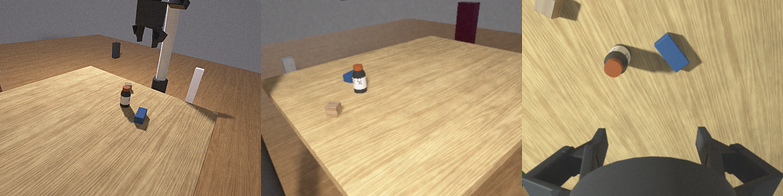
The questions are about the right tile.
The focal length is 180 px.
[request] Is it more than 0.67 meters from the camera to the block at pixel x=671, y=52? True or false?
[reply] False
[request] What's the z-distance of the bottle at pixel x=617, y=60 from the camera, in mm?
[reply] About 309 millimeters
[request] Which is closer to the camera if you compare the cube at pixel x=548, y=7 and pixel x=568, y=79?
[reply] The cube at pixel x=548, y=7
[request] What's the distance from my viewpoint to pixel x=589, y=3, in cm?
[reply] About 34.1 centimeters
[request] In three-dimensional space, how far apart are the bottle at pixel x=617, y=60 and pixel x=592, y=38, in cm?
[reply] About 10.5 centimeters
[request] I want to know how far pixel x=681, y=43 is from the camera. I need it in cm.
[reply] About 37.5 centimeters
